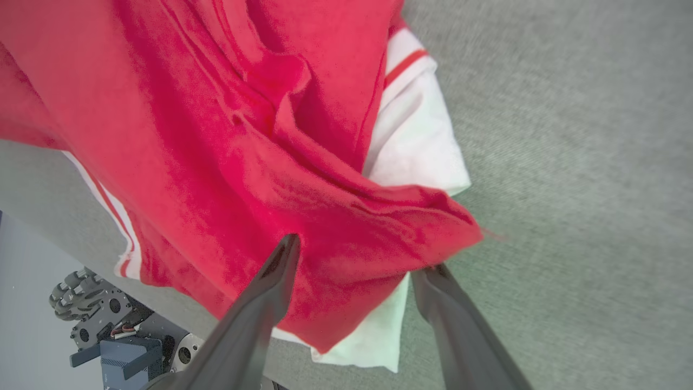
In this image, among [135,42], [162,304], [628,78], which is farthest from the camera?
[162,304]

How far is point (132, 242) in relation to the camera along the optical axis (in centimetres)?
16.4

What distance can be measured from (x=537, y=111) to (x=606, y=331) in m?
0.095

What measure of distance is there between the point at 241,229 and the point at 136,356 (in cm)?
37.8

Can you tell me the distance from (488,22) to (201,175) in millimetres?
144

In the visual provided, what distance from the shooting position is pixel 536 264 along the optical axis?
0.362 ft

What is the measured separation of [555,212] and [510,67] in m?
0.061

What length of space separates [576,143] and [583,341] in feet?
0.269

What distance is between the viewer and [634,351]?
0.343ft

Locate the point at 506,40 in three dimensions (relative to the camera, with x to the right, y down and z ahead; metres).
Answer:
(0.065, -0.062, 0.106)

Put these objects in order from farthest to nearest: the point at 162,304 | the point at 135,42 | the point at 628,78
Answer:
1. the point at 162,304
2. the point at 135,42
3. the point at 628,78

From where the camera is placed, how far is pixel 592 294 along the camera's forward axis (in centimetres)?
10.7

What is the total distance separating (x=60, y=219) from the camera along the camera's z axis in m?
0.182

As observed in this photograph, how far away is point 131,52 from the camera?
0.433ft

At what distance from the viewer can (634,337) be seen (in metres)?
0.104

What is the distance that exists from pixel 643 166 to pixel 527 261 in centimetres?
5.8

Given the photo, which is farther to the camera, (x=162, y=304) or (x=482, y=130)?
(x=162, y=304)

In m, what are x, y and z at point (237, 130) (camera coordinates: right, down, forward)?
(-0.050, -0.030, 0.126)

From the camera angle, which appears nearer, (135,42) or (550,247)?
(550,247)

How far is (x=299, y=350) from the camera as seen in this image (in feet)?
0.460

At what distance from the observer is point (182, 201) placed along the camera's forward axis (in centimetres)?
12.9

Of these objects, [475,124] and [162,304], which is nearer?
[475,124]

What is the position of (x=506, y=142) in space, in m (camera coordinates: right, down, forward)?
(0.066, -0.021, 0.109)
